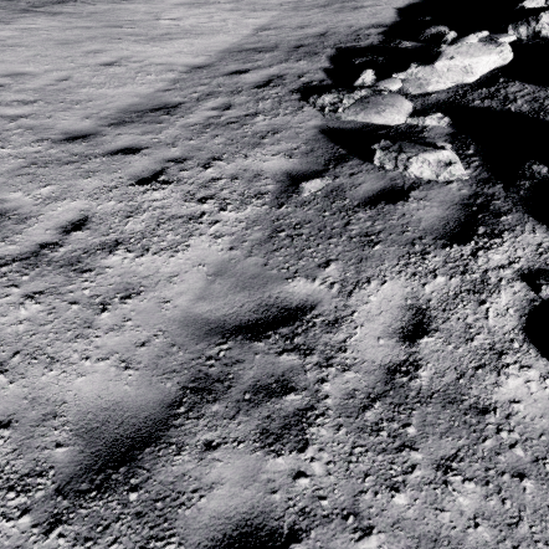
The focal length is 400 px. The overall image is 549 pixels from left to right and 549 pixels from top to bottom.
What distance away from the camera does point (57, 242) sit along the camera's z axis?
4657 millimetres

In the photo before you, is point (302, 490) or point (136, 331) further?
point (136, 331)

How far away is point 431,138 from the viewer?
6.09 metres

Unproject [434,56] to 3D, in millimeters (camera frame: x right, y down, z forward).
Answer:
(2825, -3907, 7419)

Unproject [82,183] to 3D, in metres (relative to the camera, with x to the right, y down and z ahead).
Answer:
(-2.78, -1.31, 5.51)

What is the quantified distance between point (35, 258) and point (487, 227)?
511cm

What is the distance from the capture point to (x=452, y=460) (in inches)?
120

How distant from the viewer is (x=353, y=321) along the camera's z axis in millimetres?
3909

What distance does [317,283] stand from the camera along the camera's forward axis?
4.19 metres

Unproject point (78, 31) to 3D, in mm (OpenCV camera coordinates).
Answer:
(-5879, -7267, 11451)

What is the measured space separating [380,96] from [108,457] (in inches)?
271

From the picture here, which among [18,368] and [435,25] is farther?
[435,25]

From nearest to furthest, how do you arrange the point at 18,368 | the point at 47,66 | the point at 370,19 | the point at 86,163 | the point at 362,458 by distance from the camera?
1. the point at 362,458
2. the point at 18,368
3. the point at 86,163
4. the point at 47,66
5. the point at 370,19

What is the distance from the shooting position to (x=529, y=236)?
435 cm

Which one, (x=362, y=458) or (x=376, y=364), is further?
(x=376, y=364)

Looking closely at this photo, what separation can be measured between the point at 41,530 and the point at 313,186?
4.71 metres

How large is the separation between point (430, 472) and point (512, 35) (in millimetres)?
8990

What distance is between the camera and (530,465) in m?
3.04

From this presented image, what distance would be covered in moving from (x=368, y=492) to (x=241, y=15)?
1452 cm

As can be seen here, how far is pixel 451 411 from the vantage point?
3.34m

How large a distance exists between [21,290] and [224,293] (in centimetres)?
218

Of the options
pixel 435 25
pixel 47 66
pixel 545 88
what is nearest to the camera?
pixel 545 88

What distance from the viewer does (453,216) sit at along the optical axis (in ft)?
15.6
